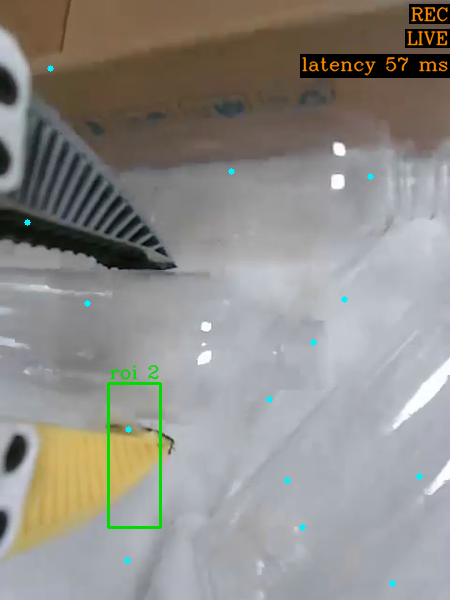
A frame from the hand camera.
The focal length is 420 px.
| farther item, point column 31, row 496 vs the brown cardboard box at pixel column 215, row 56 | the brown cardboard box at pixel column 215, row 56 |
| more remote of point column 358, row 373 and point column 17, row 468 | point column 358, row 373 |
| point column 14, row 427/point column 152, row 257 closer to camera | point column 14, row 427 |
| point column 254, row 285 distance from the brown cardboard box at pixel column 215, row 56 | 73 millimeters |
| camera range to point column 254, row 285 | 153 millimeters |
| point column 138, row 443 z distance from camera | 109 millimeters |
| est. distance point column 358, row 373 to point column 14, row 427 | 101 millimeters |
